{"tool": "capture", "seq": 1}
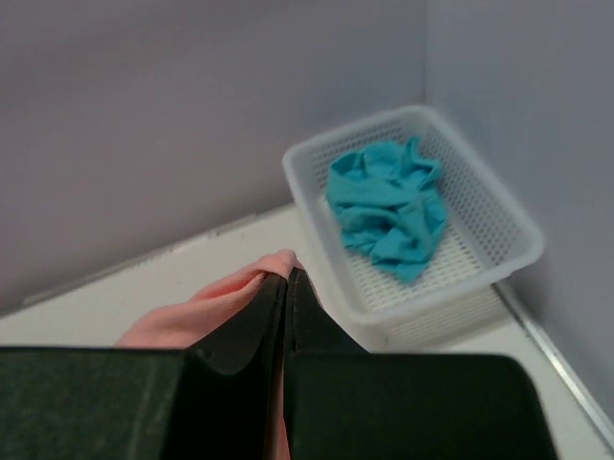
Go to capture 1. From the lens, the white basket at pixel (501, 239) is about 0.556 meters away.
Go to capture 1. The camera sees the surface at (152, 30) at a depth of 0.499 meters.
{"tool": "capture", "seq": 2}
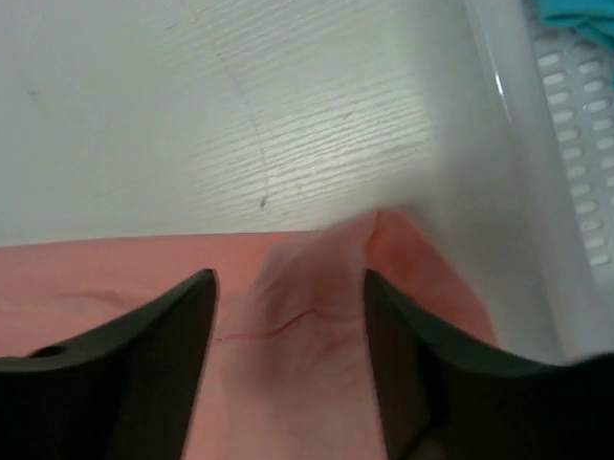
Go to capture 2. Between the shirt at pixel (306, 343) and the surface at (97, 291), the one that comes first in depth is the shirt at pixel (306, 343).
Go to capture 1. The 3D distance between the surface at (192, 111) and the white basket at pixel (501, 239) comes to 0.468 meters.
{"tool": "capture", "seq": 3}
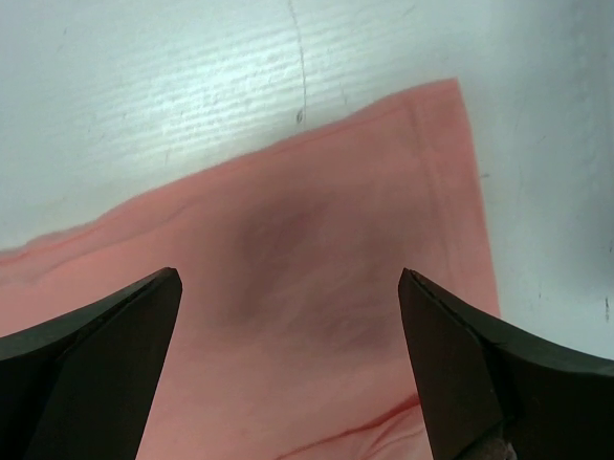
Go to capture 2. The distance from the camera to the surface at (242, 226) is 0.248 meters.
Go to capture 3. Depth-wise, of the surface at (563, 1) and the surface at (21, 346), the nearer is the surface at (21, 346).
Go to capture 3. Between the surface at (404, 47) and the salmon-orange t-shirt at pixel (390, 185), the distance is 0.065 meters.
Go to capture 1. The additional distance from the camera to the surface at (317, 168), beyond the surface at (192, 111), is 0.100 meters.
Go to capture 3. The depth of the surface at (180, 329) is 0.221 meters.
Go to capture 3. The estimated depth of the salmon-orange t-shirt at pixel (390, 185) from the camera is 0.207 meters.
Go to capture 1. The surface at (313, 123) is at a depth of 0.665 meters.
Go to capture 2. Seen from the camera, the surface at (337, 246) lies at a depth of 0.222 meters.
